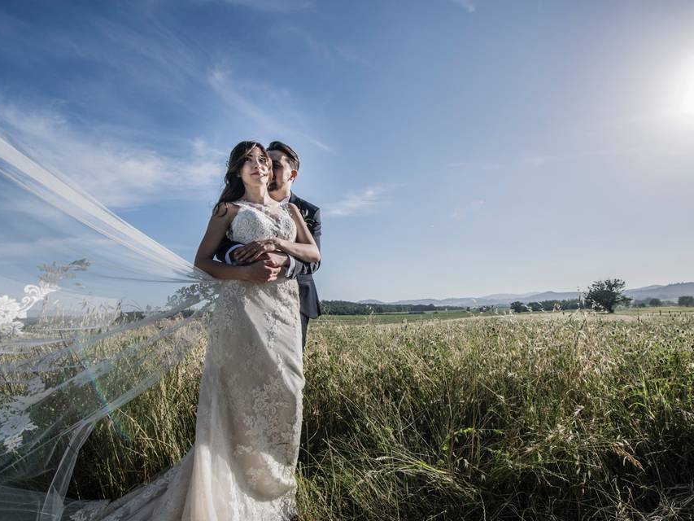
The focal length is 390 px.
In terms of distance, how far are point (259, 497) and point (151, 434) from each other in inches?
52.1

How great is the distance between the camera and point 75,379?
255cm

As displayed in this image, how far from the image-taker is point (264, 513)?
2.66 metres

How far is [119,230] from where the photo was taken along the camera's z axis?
2.87 meters

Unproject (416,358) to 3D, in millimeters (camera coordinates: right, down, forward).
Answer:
(702, 995, 3937)

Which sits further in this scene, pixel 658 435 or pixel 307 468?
pixel 307 468

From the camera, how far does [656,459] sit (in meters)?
2.43

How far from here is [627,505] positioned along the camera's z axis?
216 cm

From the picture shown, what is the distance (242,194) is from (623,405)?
10.9ft

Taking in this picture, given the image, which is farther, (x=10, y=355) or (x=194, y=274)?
(x=194, y=274)

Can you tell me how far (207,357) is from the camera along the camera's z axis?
9.29ft

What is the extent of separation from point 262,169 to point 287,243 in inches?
25.1

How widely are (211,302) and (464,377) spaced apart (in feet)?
7.24

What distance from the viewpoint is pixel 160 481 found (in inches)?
117

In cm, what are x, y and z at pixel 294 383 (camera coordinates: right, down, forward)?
(-39, 91, 288)

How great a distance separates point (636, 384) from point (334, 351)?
3.18 metres

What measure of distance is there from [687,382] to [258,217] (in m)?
3.42

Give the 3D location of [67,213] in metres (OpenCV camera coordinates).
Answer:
(-1.79, -0.30, 2.54)

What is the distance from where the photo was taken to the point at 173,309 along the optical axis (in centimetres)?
301

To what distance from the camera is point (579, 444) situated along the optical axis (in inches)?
92.7
